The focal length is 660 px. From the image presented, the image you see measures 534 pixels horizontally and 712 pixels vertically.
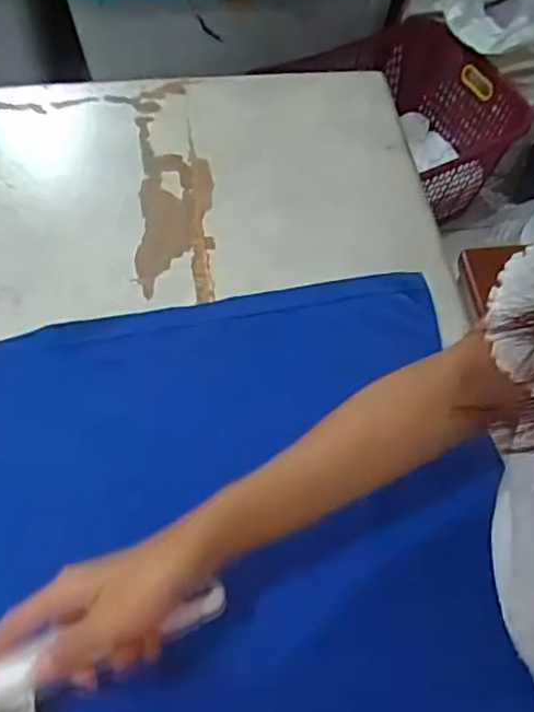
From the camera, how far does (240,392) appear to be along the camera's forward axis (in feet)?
1.830

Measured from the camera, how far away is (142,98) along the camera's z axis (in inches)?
26.20

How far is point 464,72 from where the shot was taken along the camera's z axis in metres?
1.599

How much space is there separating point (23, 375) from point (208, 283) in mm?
167

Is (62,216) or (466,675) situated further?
(62,216)

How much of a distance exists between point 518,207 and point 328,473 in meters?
1.456

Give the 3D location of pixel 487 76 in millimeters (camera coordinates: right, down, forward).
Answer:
(527, -669, 1553)

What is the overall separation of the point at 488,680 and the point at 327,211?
40.2 centimetres

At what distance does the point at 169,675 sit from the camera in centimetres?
43.3

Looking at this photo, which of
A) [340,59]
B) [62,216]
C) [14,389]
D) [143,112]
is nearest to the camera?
[14,389]

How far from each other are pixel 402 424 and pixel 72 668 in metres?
0.229

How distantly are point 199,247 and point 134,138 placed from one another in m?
0.142

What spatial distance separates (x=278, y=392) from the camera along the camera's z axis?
56.1cm

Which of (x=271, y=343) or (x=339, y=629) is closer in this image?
(x=339, y=629)

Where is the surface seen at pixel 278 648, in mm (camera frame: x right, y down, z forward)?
(8, 200, 449)

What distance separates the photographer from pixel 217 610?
390 mm

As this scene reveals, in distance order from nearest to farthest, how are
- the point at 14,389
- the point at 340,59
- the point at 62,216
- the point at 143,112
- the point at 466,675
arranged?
the point at 466,675 → the point at 14,389 → the point at 62,216 → the point at 143,112 → the point at 340,59

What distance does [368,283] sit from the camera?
566 millimetres

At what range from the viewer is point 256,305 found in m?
0.547

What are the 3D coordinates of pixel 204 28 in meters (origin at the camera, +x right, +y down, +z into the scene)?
(-0.138, -0.720, 1.456)

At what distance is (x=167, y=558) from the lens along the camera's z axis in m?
0.372

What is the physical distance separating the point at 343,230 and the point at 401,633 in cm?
34.2

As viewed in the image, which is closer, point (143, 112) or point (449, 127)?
point (143, 112)
